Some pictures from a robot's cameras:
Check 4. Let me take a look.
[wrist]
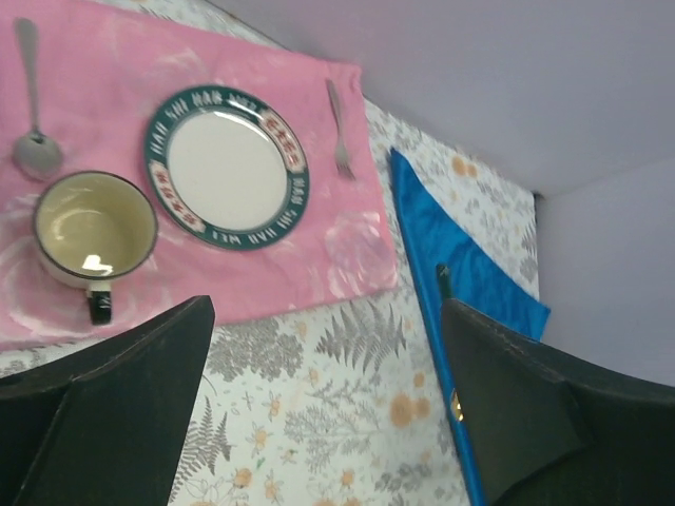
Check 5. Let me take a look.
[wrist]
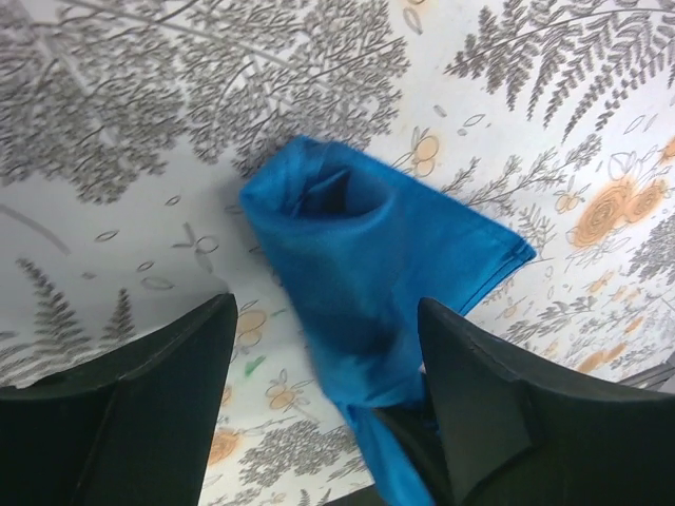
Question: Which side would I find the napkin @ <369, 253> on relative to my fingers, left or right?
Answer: It's right for the napkin @ <369, 253>.

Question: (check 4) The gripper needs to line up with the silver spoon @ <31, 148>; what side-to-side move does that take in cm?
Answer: I'd say 27 cm to the left.

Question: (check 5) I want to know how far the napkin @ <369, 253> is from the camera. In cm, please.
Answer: Estimated at 13 cm.

